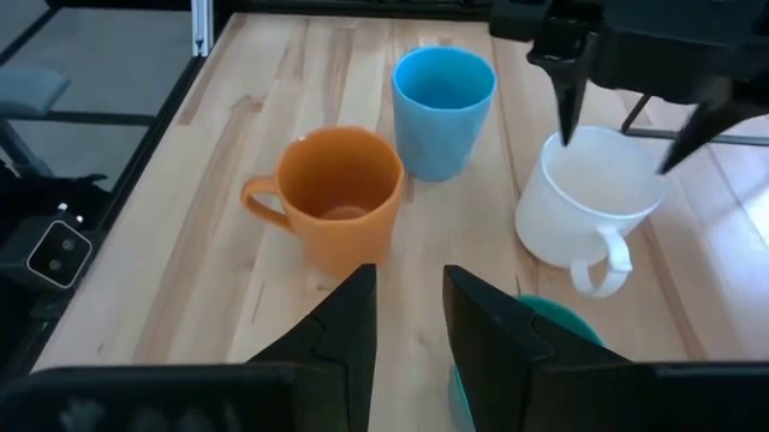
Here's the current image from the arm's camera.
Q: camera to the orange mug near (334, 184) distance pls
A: 31.5 centimetres
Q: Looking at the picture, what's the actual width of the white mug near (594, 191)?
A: 7.5 centimetres
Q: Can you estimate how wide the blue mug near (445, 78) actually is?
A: 7.7 centimetres
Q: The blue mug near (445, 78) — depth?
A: 36.0 centimetres
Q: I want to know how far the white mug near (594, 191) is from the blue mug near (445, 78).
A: 16.3 centimetres
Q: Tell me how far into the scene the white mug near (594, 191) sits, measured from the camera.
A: 31.4 centimetres
